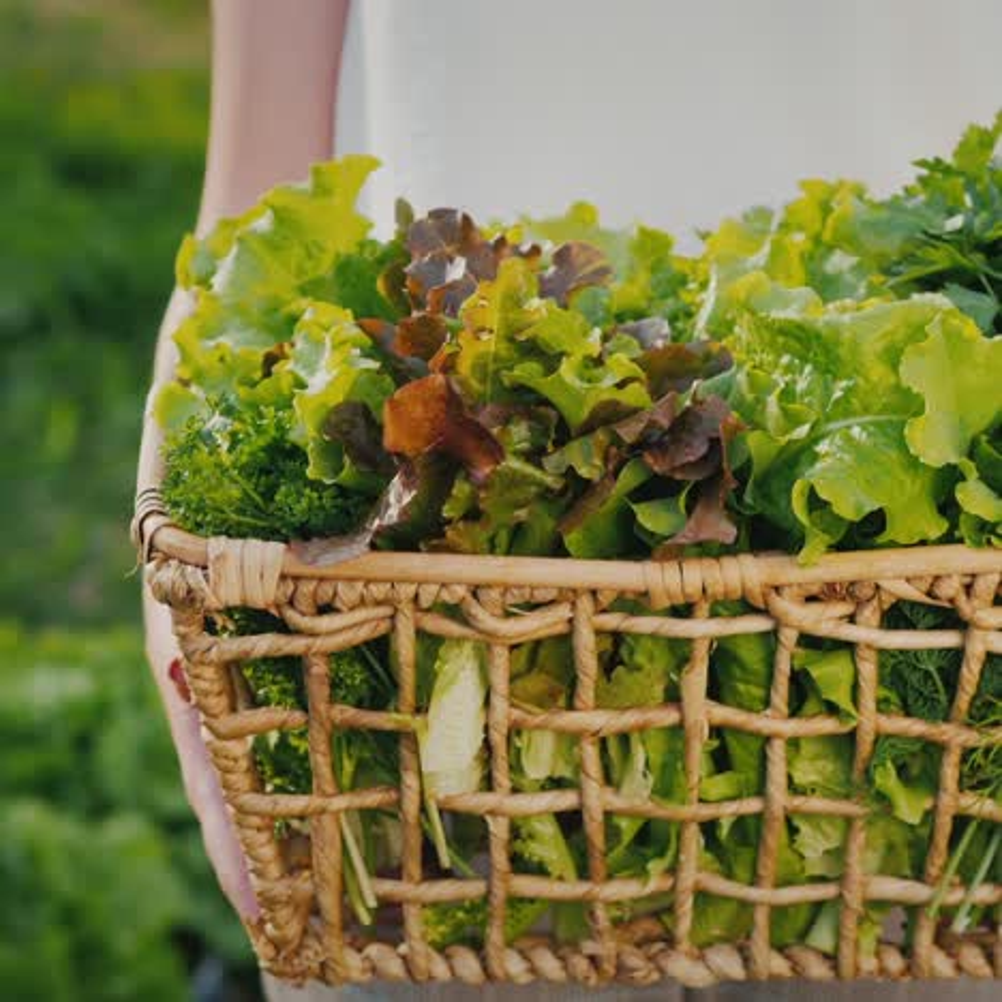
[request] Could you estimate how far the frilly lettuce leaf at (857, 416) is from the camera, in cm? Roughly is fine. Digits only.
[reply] 123
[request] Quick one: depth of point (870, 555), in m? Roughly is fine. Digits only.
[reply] 1.18
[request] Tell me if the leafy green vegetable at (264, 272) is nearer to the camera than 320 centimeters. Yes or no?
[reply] yes
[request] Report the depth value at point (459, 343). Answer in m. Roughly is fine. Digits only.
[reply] 1.21
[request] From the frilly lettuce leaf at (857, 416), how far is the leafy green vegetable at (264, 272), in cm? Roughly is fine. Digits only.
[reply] 33
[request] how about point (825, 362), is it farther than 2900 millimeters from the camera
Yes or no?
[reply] no
